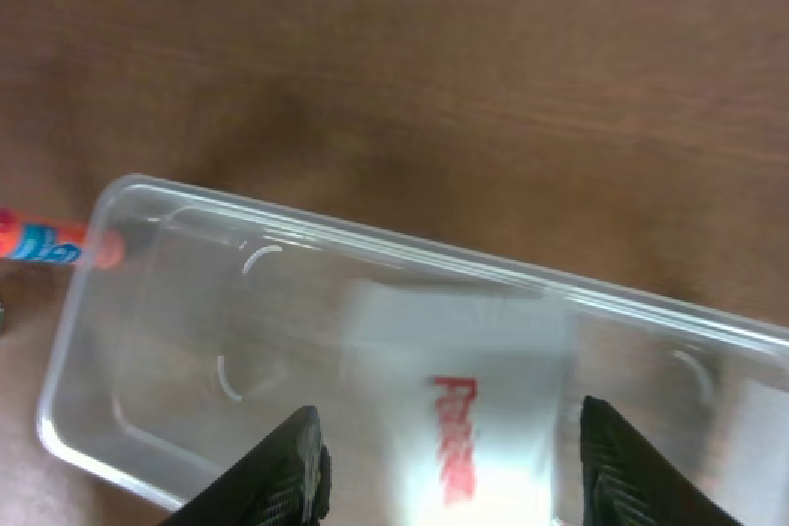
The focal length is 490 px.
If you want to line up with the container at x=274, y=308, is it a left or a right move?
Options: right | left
left
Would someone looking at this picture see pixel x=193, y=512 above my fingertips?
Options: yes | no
no
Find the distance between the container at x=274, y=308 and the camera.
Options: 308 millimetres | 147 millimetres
308 millimetres
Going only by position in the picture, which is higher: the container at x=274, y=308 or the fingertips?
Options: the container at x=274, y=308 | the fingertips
the container at x=274, y=308
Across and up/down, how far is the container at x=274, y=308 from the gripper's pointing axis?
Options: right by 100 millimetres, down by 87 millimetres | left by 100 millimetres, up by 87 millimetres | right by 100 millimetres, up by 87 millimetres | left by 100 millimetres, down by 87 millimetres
left by 100 millimetres, down by 87 millimetres
